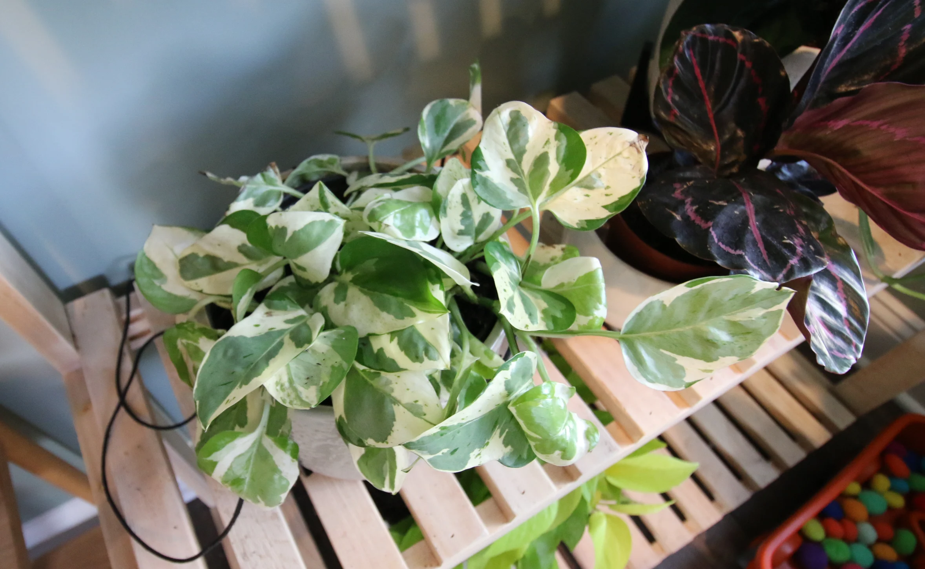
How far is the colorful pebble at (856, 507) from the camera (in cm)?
100.3
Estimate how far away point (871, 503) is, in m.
1.004
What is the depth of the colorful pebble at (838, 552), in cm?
95.8
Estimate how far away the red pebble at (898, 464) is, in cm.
102.0
